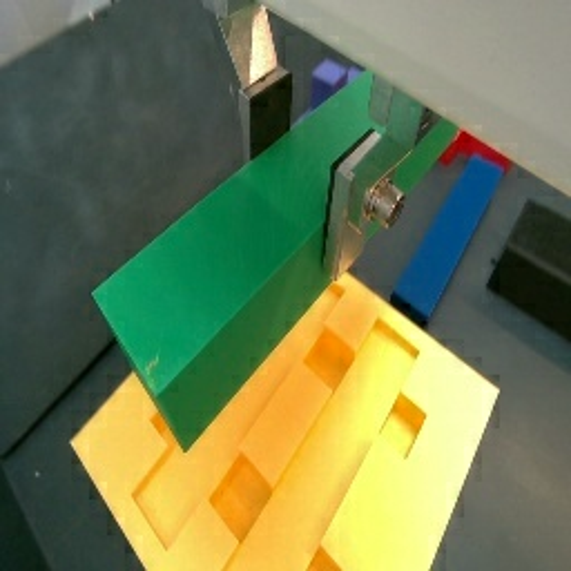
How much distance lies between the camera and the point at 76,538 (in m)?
0.27

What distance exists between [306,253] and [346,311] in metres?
0.19

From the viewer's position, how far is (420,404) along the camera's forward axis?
0.851ft

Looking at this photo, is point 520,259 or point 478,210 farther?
point 478,210

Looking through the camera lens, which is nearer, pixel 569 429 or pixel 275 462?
pixel 275 462

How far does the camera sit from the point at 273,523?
23.5 centimetres

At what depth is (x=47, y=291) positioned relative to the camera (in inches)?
12.66

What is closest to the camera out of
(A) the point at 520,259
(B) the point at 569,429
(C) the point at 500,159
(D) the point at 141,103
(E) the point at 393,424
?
(E) the point at 393,424

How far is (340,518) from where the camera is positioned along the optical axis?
227mm

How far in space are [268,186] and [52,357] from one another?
292mm

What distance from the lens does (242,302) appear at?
4.18 inches

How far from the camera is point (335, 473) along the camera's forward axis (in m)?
0.25

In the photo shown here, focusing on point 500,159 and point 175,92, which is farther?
point 500,159

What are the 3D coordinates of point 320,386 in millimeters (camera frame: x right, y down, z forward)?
(32, 57, 269)

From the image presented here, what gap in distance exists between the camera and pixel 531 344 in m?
0.34

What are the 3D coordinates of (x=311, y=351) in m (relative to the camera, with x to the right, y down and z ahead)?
(0.028, 0.041, 0.299)

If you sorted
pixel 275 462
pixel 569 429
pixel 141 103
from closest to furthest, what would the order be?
pixel 275 462
pixel 569 429
pixel 141 103

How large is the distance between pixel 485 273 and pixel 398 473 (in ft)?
0.75

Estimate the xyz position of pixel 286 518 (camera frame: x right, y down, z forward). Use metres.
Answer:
(0.005, 0.118, 0.236)

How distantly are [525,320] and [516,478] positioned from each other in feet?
0.42

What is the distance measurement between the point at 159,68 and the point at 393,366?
335mm

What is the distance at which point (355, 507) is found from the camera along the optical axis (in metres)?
0.23

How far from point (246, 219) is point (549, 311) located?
1.150 feet
